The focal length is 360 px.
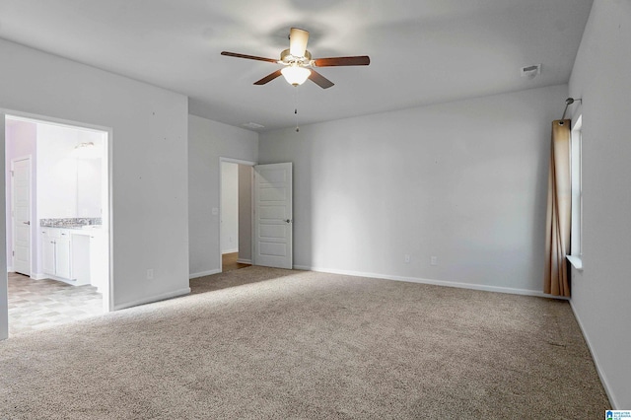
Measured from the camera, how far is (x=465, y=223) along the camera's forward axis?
534 cm

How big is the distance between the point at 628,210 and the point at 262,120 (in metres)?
5.58

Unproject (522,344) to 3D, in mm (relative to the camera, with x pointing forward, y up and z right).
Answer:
(3158, -1183, 1816)

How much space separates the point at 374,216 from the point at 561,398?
13.3 feet

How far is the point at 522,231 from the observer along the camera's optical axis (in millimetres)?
4926

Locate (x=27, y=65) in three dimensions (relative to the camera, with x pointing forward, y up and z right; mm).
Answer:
(3488, 1403, -2801)

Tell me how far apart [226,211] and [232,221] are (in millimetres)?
310

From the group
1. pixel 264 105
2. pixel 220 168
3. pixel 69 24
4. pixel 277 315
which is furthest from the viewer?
pixel 220 168

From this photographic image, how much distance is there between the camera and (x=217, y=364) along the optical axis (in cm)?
279

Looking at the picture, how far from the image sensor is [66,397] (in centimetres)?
230

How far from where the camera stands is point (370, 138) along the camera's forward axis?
20.2 feet

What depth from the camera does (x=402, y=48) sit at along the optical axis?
357cm

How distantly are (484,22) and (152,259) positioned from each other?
176 inches

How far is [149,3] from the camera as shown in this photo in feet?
9.09

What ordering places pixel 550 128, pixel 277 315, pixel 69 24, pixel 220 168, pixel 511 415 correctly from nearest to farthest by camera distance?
pixel 511 415 < pixel 69 24 < pixel 277 315 < pixel 550 128 < pixel 220 168

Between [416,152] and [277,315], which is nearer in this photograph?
[277,315]

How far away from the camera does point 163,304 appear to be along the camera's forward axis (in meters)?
4.46

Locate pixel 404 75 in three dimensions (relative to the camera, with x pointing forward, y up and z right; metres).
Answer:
(4.30, 1.61, 1.07)

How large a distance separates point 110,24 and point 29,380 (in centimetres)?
285

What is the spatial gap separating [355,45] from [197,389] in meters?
3.22

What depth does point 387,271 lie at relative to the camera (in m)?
6.00

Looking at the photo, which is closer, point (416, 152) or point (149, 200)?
point (149, 200)

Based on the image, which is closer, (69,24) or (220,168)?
(69,24)
